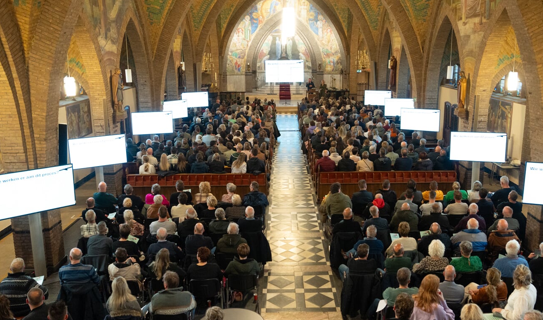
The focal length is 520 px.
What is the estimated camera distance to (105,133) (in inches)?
542

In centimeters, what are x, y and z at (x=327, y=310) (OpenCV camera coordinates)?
(85, 224, 785)

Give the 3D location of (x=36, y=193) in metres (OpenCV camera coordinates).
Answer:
(-3.48, 0.49, 7.90)

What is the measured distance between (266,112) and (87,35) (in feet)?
33.0

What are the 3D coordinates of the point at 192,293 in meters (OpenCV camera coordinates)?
(-1.03, 1.73, 6.90)

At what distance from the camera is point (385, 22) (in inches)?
946

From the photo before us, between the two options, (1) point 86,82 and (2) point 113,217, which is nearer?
(2) point 113,217

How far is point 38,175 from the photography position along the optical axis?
7873mm

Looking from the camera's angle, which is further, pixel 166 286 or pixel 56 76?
pixel 56 76

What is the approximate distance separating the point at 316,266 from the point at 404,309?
4.72 metres

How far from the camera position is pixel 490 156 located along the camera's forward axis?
33.6ft

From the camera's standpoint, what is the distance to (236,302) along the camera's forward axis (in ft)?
26.6

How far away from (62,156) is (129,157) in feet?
11.1

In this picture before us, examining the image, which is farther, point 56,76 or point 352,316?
point 56,76

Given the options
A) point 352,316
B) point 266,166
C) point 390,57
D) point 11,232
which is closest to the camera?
point 352,316

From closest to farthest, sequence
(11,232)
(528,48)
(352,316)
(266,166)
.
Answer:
(352,316), (528,48), (11,232), (266,166)

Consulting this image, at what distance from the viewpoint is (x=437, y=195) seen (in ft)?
32.7

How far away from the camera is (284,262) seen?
379 inches

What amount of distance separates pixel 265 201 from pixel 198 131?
6.87 metres

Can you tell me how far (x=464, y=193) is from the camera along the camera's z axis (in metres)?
9.63

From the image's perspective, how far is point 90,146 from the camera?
10169 mm

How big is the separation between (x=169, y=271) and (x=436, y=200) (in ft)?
18.9

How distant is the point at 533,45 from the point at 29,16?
28.1 ft
